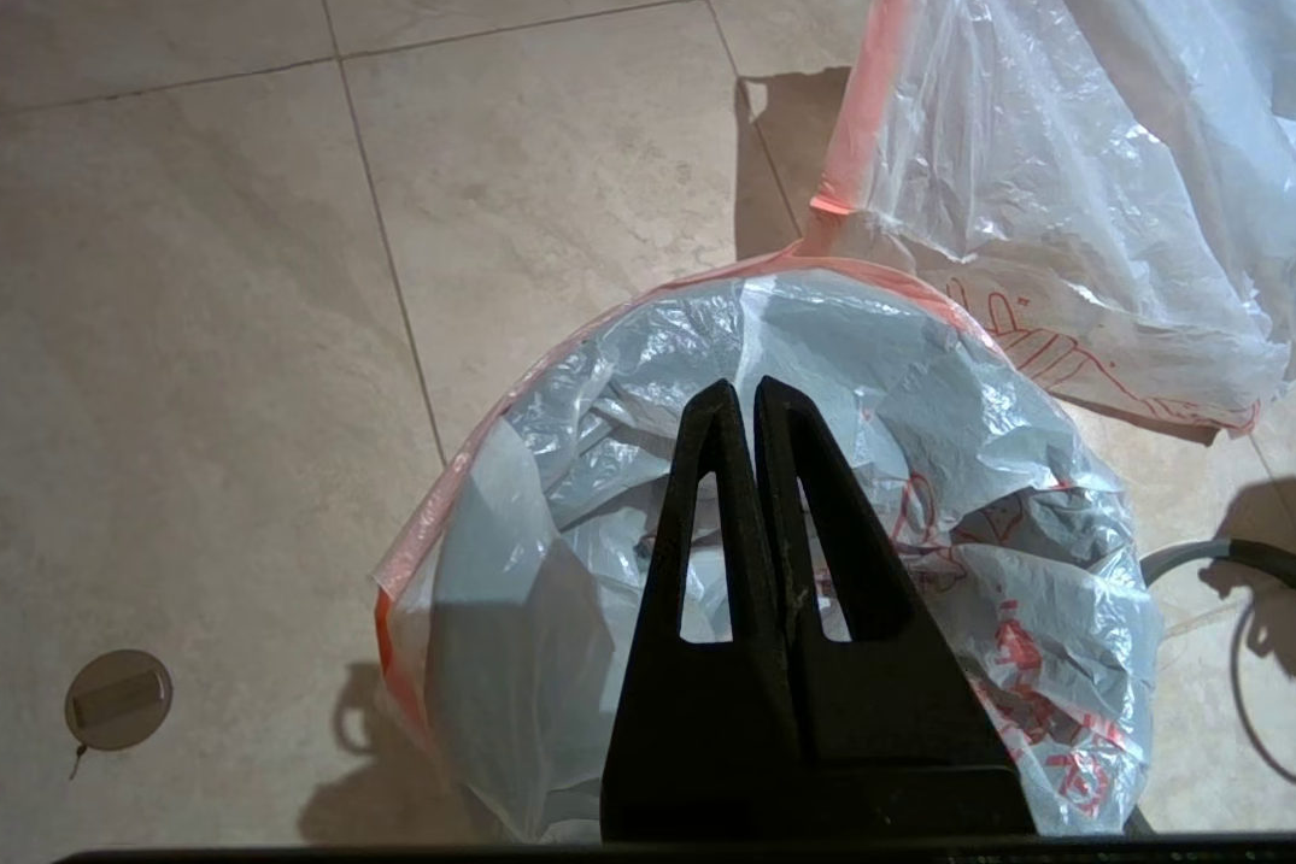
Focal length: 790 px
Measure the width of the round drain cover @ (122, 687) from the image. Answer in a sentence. A grasp on the round drain cover @ (122, 687) requires a jaw opening of about 0.061 meters.
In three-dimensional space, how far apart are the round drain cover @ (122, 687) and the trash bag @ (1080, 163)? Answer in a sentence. The real-world distance between the round drain cover @ (122, 687) and the trash bag @ (1080, 163) is approximately 0.645 meters.
